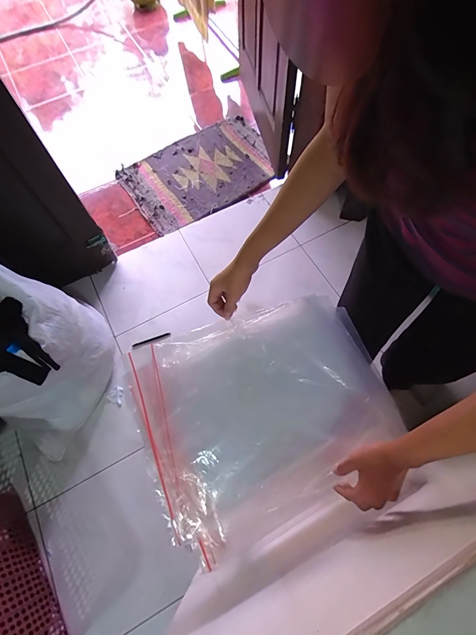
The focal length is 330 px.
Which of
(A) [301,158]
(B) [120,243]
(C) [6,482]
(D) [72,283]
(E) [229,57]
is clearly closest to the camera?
(A) [301,158]

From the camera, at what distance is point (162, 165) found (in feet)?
5.375

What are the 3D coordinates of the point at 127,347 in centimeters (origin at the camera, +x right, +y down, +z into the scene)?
(-38.8, 10.7, 115.1)

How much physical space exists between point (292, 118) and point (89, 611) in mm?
1657

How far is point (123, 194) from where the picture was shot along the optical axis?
159.0 centimetres

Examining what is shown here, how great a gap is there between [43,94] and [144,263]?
157.6 cm

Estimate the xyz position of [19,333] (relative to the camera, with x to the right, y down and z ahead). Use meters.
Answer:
(-0.517, 0.037, 0.773)

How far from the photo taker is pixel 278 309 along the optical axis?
0.593 m

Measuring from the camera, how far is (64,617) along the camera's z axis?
34.60 inches

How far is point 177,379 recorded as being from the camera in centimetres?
53.8

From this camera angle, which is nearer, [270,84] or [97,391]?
[97,391]

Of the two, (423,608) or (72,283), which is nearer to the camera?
(423,608)

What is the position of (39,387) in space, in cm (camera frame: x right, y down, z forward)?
(-50.9, 17.9, 84.1)

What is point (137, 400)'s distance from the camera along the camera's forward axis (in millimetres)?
522

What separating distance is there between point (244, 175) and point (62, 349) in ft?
3.886

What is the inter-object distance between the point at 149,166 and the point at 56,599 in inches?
65.81

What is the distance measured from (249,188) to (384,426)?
1325 millimetres

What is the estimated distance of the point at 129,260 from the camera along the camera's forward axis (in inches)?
51.23

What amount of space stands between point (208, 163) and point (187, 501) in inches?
61.21

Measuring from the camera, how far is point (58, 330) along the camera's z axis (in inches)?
32.75

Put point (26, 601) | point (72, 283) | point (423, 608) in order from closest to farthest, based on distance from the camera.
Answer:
point (423, 608), point (26, 601), point (72, 283)

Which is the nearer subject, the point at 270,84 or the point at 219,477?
the point at 219,477

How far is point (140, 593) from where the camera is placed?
89.7 centimetres
